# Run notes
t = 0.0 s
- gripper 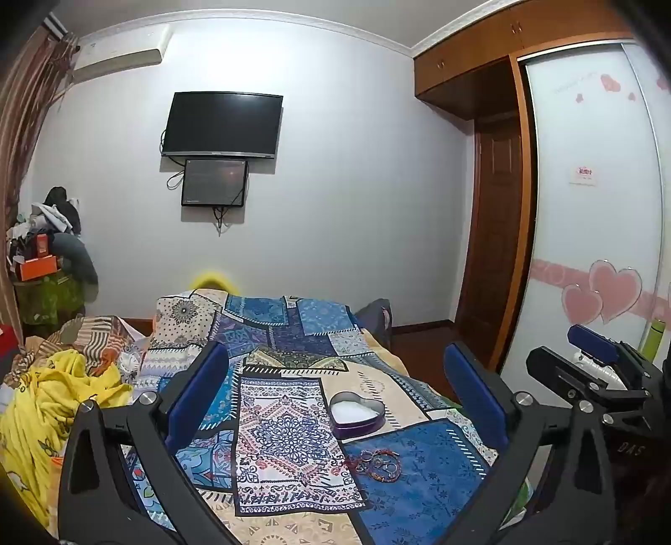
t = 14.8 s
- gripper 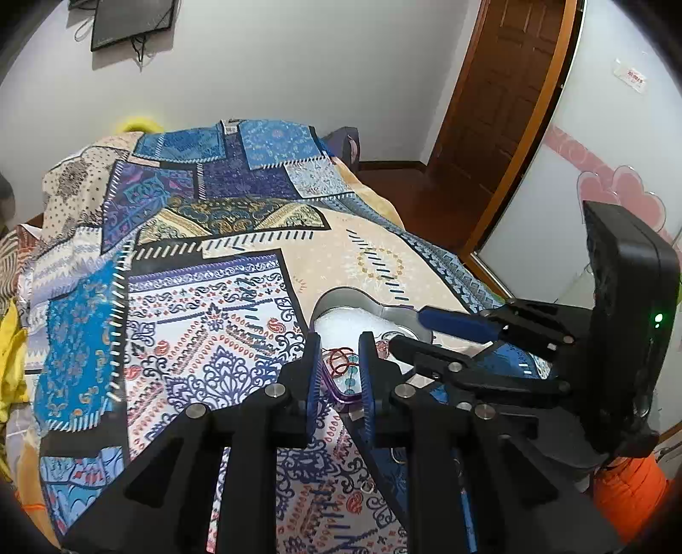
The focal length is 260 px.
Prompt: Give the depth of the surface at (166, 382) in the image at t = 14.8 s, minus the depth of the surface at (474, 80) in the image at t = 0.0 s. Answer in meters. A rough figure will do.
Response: -1.1

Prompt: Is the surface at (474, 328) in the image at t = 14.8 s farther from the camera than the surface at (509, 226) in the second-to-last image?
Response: no

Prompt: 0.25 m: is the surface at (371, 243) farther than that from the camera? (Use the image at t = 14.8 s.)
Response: yes

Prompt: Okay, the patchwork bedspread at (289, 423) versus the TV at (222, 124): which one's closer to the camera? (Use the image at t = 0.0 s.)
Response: patchwork bedspread

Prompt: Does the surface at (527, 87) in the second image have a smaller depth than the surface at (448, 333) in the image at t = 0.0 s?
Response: yes

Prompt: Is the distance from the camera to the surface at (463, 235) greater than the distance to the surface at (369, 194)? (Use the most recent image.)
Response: yes

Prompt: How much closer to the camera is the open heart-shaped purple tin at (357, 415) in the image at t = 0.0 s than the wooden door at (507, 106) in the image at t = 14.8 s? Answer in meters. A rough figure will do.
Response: 0.8

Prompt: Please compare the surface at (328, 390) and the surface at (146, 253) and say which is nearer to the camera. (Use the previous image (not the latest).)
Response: surface at (328, 390)

